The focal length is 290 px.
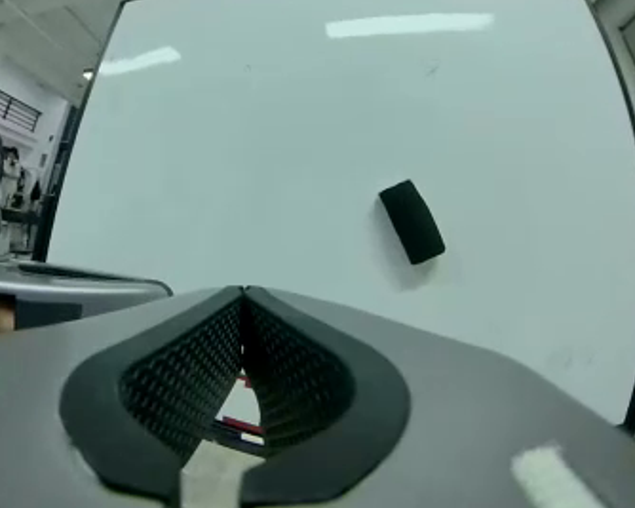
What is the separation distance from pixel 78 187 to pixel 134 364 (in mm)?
575

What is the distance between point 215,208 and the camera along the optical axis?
0.422 meters

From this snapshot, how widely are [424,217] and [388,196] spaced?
5.4cm

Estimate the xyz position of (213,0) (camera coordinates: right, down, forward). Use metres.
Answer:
(-0.194, -0.505, 0.404)

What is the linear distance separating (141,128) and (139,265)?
0.250 metres

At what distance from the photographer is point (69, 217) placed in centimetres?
43.4

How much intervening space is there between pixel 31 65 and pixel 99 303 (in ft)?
12.635

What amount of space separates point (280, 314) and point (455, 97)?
0.456 meters

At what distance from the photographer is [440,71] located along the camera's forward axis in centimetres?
39.5

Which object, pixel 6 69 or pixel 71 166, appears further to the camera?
pixel 6 69

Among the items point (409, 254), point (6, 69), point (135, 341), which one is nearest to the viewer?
point (135, 341)

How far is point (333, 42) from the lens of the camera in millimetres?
400

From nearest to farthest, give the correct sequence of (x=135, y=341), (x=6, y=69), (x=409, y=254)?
(x=135, y=341) → (x=409, y=254) → (x=6, y=69)

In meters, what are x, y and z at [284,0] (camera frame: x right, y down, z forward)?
(-0.041, -0.465, 0.398)

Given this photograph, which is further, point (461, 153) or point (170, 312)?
point (461, 153)

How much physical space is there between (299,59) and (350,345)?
1.545 feet

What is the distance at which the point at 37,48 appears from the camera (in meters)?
1.581

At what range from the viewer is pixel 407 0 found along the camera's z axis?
15.31 inches

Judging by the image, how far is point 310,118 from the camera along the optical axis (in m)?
0.410

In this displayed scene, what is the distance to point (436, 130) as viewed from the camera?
40.1cm

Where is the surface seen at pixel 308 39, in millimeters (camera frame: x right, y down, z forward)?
(1, -360, 402)

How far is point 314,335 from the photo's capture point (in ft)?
0.279

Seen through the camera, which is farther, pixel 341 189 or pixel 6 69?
pixel 6 69
